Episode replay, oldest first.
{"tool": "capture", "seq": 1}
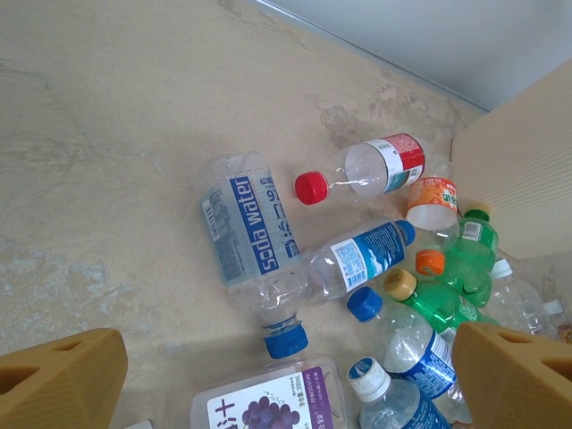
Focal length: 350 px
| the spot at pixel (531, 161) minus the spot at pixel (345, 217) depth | 7.0 cm |
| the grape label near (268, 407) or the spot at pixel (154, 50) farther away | the spot at pixel (154, 50) |
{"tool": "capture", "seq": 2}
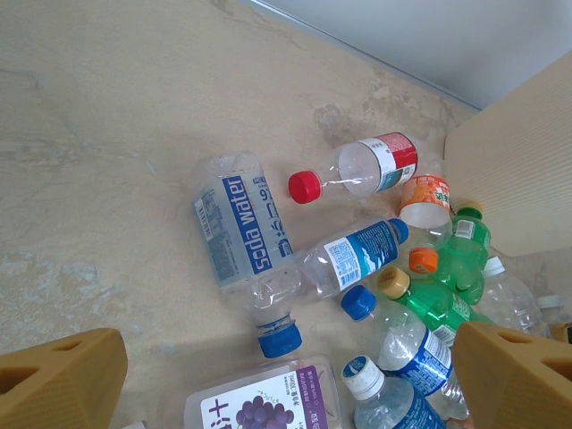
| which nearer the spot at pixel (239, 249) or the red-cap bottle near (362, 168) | the spot at pixel (239, 249) |
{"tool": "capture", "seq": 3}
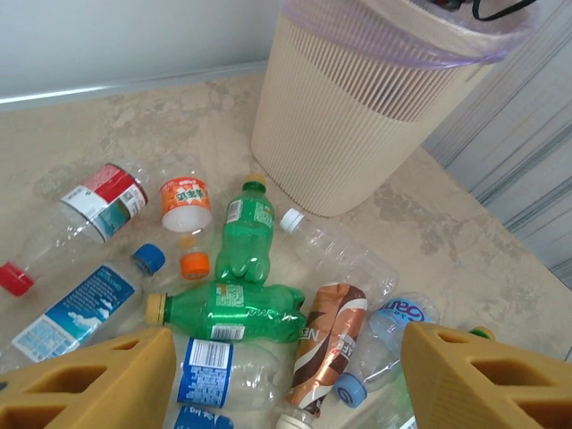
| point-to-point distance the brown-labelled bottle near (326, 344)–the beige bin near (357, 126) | 23.3 cm |
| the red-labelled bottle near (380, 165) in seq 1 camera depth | 36.1 cm |
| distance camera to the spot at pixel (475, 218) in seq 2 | 45.7 cm |
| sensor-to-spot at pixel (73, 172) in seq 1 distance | 26.1 cm |
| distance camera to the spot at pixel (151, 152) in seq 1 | 30.0 cm |
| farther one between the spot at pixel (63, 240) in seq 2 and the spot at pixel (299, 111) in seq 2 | the spot at pixel (299, 111) in seq 2 |
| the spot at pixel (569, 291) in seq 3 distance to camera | 60.0 cm |
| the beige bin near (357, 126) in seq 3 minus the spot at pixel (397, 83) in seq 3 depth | 5.1 cm |
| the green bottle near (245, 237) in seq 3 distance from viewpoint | 39.6 cm |
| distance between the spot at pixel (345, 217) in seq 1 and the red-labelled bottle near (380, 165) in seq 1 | 7.1 cm |
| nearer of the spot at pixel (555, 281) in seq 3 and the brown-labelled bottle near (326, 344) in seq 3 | the brown-labelled bottle near (326, 344) in seq 3 |
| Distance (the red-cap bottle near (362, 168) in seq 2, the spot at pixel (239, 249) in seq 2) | 17.1 cm |
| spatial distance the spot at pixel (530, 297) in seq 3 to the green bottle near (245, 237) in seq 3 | 48.8 cm |
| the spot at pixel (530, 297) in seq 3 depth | 56.1 cm |
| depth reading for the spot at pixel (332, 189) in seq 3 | 47.0 cm |
